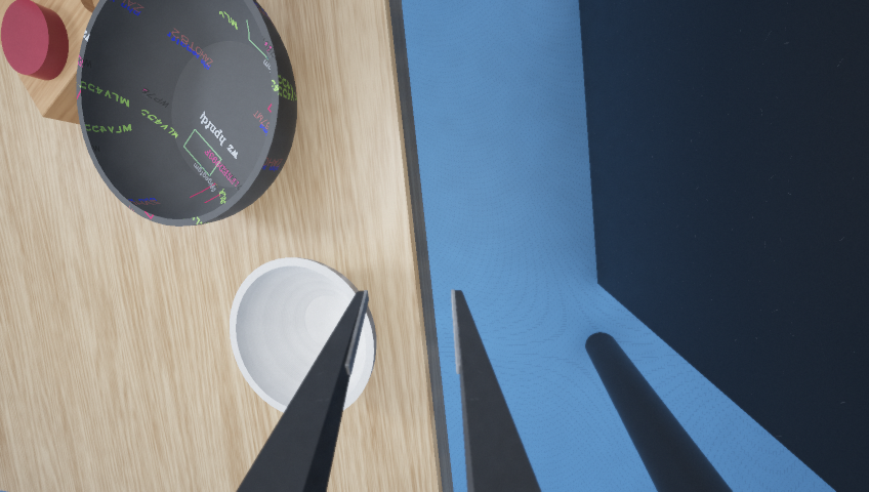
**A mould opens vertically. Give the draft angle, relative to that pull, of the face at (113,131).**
Approximately 17°.

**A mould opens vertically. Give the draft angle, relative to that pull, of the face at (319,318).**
Approximately 90°.

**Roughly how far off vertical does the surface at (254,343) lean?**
Approximately 27°.

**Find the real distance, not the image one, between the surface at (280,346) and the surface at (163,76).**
Approximately 194 mm.

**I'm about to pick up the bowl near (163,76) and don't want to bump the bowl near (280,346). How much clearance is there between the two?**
Approximately 33 mm.

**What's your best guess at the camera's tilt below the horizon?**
Approximately 75°.

